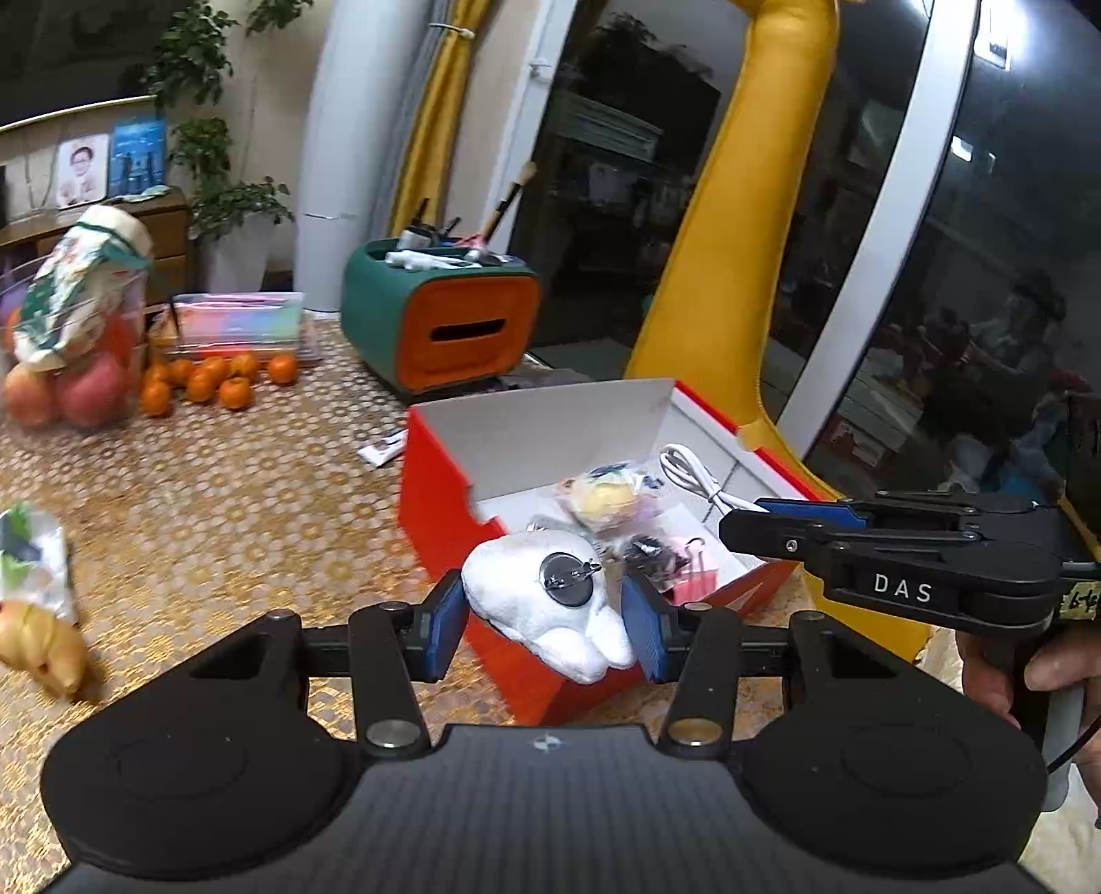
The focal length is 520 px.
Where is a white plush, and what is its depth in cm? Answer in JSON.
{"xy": [551, 606], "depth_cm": 13.9}
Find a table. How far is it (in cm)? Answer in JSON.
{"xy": [228, 496], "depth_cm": 37.2}
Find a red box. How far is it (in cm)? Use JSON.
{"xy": [441, 509], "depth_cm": 33.1}
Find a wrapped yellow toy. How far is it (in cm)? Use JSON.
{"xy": [606, 492], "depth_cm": 43.3}
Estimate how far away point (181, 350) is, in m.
0.458
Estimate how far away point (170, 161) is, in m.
1.168
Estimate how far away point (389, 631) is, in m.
0.089
